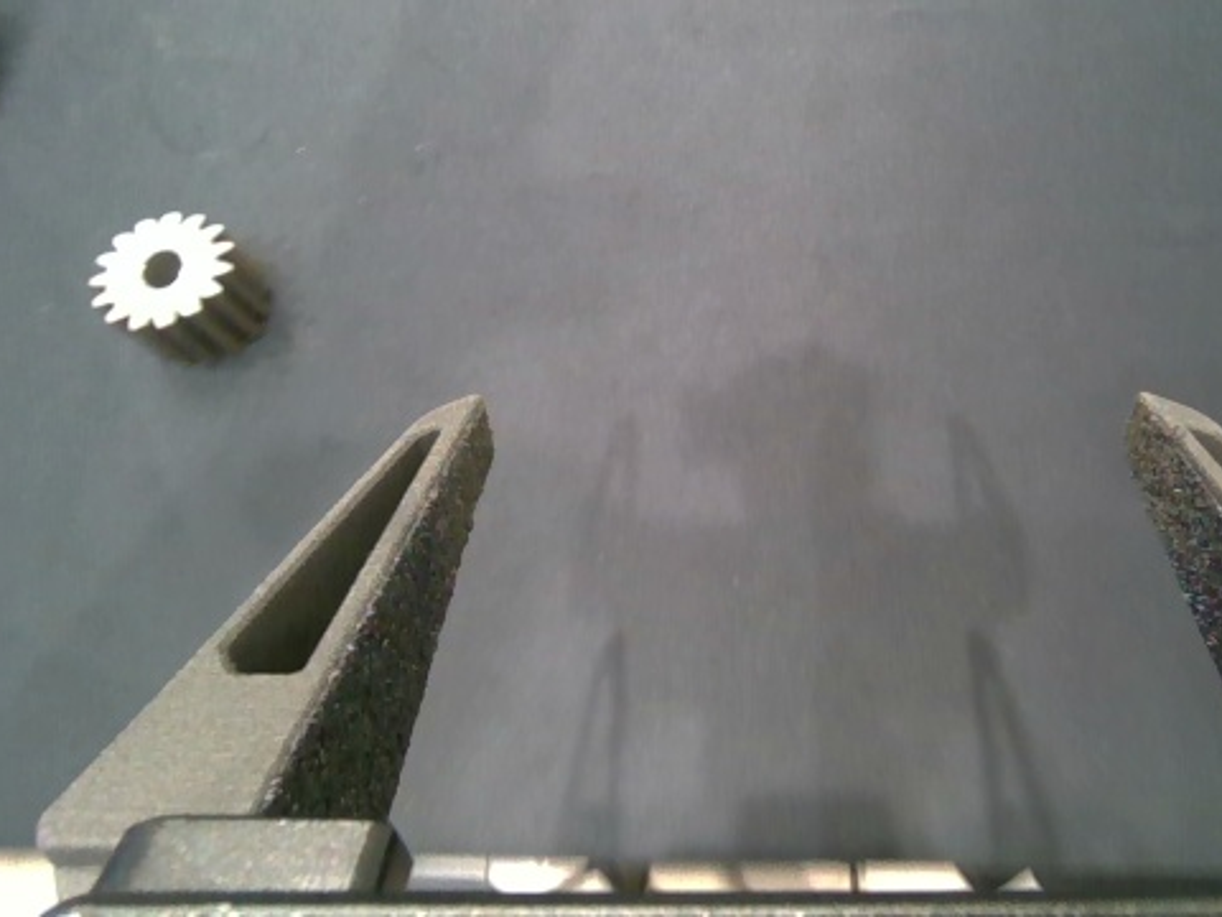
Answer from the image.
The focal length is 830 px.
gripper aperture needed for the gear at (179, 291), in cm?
About 3.8cm.

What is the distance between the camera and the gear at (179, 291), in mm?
About 252mm.

